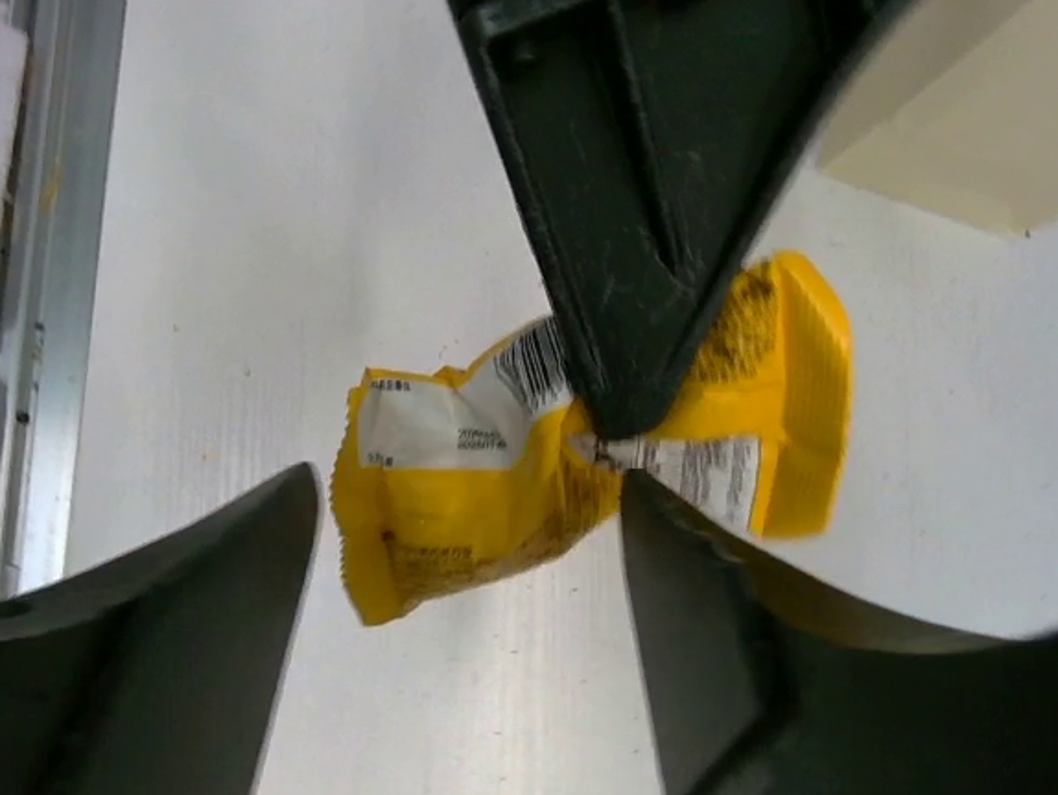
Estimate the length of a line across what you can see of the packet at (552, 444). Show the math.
True span: about 10.6 cm
Endpoints: (332, 490), (850, 382)
Apparent span = sqrt((850 - 332)^2 + (490 - 382)^2) = 529 px
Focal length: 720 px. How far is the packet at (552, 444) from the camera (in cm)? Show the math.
Depth = focal length * true span / apparent span = 720 * 10.6 / 529 = 14.4 cm
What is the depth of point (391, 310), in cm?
33.1
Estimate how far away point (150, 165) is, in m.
0.329
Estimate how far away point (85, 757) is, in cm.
6.8
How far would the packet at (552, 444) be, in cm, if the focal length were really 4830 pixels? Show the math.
Depth = focal length * true span / apparent span = 4830 * 10.6 / 529 = 96.8 cm
